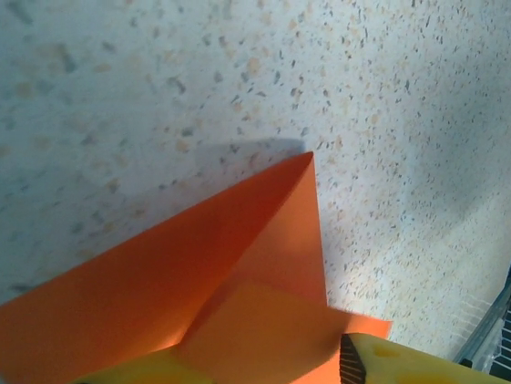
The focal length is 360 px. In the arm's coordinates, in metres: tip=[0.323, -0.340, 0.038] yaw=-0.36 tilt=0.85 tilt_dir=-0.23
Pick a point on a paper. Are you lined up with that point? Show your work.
Paper: pixel (260, 347)
Spot straight below the gripper: (290, 348)
Gap right in the picture: about -0.012 m
Gap up in the picture: about 0.010 m
Picture right, in the arm's axes = (cos(yaw), sin(yaw)) = (cos(-0.36), sin(-0.36)) = (0.936, -0.352)
Picture up, in the arm's axes = (-sin(yaw), cos(yaw)) = (0.352, 0.936)
Move = gap right * picture right + gap up * picture up = -0.012 * (0.936, -0.352) + 0.010 * (0.352, 0.936) = (-0.008, 0.014) m
New position = tip + move = (0.323, -0.340) + (-0.008, 0.014) = (0.315, -0.326) m
Length of the move = sqrt((-0.008)^2 + 0.014^2) = 0.016 m
Lined up (within 0.02 m)? 0.016 < 0.02, so yes
